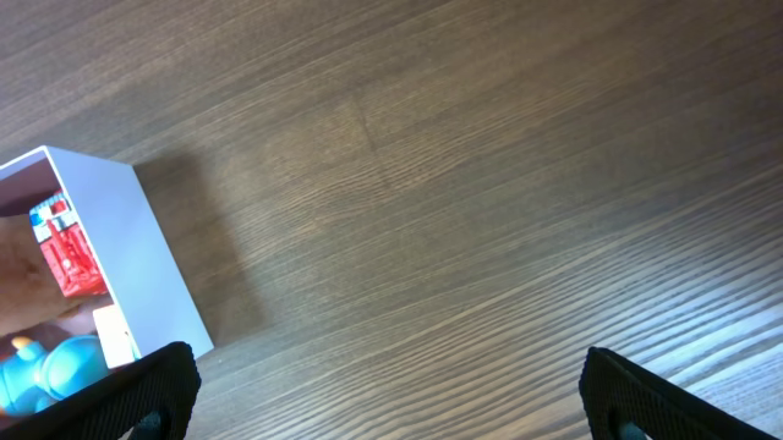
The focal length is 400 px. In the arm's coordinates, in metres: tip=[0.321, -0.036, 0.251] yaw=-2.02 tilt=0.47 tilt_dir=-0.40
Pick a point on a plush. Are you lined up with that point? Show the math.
Plush: pixel (33, 303)
Where the gripper would land: (396, 268)
Offset right in the image ≈ -0.285 m
Offset up in the image ≈ -0.025 m
Image right, in the arm's axes = (cos(yaw), sin(yaw)) = (cos(-2.02), sin(-2.02)) = (-0.434, -0.901)
Image up, in the arm's axes = (-sin(yaw), cos(yaw)) = (0.901, -0.434)
Move = offset right × image right + offset up × image up = -0.285 × (-0.434, -0.901) + (-0.025) × (0.901, -0.434) = (0.101, 0.268) m
New position = tip + move = (0.321, -0.036) + (0.101, 0.268) = (0.422, 0.232) m
Length of the move = √(0.101² + 0.268²) = 0.286 m
Lined up (within 0.02 m)? 0.286 ≥ 0.02, so no
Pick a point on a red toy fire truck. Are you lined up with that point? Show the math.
Red toy fire truck: pixel (69, 257)
Where the gripper would land: (396, 268)
Offset right in the image ≈ -0.250 m
Offset up in the image ≈ 0.013 m
Image right, in the arm's axes = (cos(yaw), sin(yaw)) = (cos(-2.02), sin(-2.02)) = (-0.434, -0.901)
Image up, in the arm's axes = (-sin(yaw), cos(yaw)) = (0.901, -0.434)
Move = offset right × image right + offset up × image up = -0.250 × (-0.434, -0.901) + 0.013 × (0.901, -0.434) = (0.120, 0.220) m
New position = tip + move = (0.321, -0.036) + (0.120, 0.220) = (0.441, 0.184) m
Length of the move = √(0.120² + 0.220²) = 0.251 m
Lined up (within 0.02 m)? 0.251 ≥ 0.02, so no
